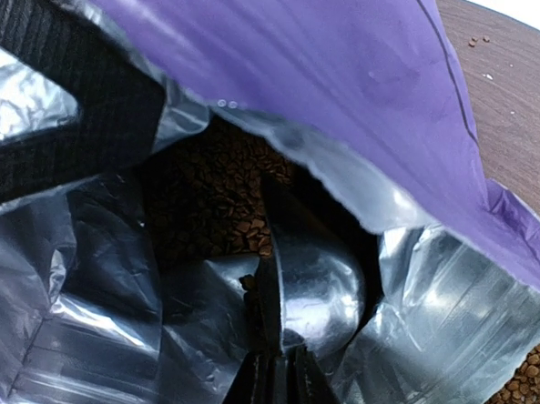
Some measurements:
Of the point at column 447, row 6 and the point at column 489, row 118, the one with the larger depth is the point at column 447, row 6.
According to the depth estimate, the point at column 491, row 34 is 11.6 inches from the camera.
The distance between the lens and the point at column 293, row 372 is 3.0 inches.
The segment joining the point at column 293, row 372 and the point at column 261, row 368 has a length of 0.4 inches.
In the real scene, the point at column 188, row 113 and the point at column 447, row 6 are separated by 18.8 inches, point to point.
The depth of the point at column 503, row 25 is 11.7 inches.
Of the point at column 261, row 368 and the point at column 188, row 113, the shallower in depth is the point at column 188, row 113.
